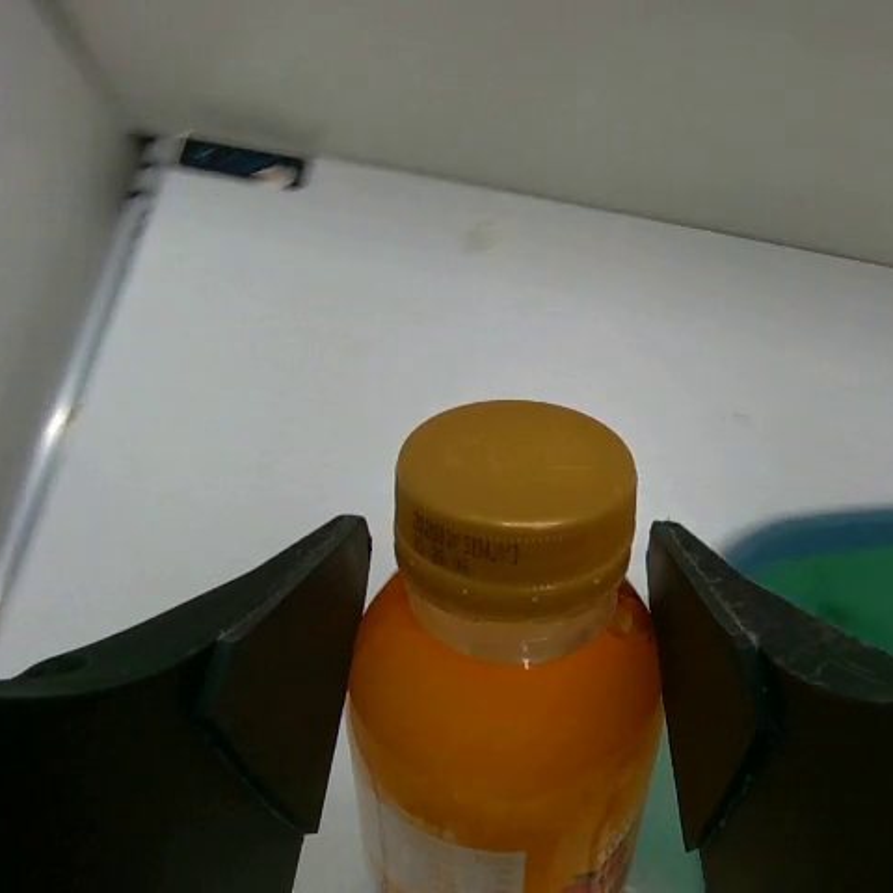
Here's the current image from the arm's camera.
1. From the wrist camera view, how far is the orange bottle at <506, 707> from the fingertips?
Approximately 1.8 inches
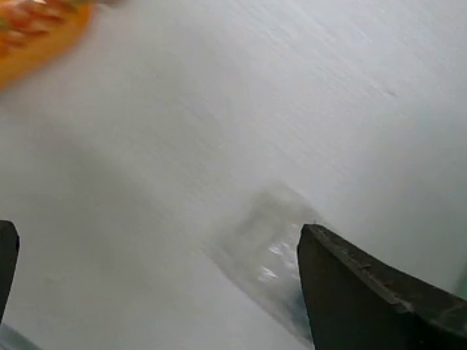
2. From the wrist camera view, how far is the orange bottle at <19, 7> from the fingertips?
Approximately 4.9 inches
